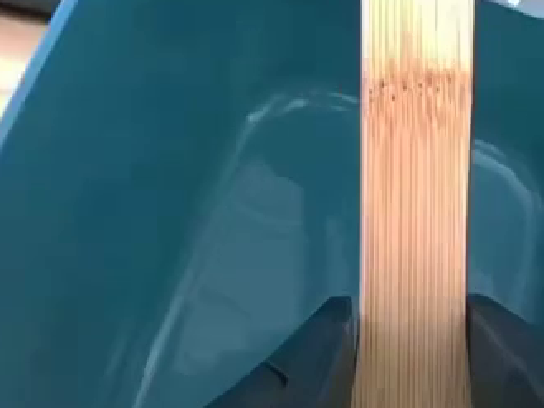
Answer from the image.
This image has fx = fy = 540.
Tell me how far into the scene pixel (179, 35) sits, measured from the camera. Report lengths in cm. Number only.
16.7
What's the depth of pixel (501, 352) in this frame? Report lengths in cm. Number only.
7.6
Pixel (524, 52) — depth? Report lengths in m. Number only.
0.184
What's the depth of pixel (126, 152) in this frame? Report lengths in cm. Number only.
16.0
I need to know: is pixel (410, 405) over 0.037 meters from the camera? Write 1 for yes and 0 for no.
1
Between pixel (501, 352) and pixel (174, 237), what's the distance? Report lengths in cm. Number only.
15.2
